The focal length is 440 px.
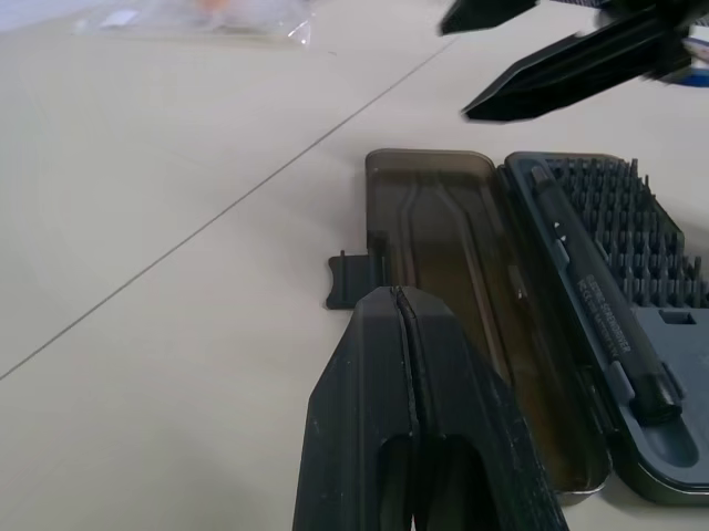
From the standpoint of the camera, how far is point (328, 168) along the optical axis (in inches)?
11.10

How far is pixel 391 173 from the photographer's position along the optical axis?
0.878ft

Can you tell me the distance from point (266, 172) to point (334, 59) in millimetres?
192

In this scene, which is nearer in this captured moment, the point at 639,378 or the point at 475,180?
the point at 639,378

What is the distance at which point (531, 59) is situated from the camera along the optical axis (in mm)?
176

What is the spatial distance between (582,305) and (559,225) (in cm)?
4.8

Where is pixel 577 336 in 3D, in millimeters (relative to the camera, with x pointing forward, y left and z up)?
(174, -89, -28)

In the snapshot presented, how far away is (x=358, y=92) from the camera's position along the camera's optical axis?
36.3 cm

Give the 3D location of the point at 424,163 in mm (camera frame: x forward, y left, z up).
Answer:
(275, -45, 65)

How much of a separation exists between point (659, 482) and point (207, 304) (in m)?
0.184

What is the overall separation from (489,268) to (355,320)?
155 millimetres

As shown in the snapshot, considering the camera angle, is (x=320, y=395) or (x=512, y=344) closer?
(x=320, y=395)

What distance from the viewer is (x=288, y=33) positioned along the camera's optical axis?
0.436 m

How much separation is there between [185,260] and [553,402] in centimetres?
17.9

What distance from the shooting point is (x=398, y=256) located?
0.218 metres

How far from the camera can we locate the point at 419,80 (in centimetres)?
38.4

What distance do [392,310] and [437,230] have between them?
163 mm

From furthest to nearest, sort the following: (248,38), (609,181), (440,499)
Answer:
(248,38)
(609,181)
(440,499)

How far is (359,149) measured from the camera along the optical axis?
299 millimetres

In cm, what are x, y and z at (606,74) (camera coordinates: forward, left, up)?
(17.1, -9.9, 7.6)

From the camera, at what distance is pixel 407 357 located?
6.5cm

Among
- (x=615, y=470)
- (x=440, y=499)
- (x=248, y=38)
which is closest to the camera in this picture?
(x=440, y=499)

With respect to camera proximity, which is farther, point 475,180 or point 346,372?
point 475,180
